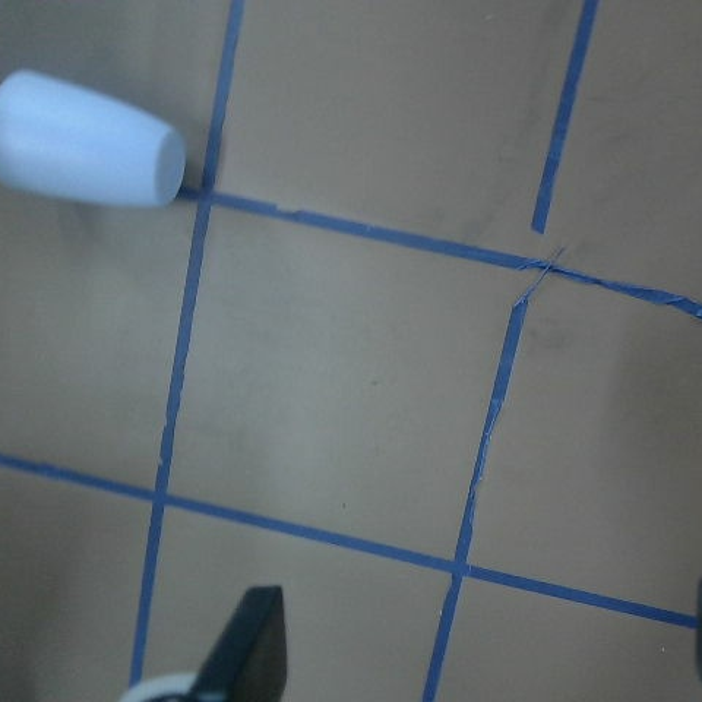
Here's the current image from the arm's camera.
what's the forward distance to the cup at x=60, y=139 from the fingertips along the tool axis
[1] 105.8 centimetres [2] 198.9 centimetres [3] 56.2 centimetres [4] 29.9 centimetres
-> [4] 29.9 centimetres
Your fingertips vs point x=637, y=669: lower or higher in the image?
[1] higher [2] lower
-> [1] higher
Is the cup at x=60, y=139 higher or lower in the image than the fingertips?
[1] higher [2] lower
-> [1] higher
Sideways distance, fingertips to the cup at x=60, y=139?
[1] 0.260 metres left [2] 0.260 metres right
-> [1] 0.260 metres left
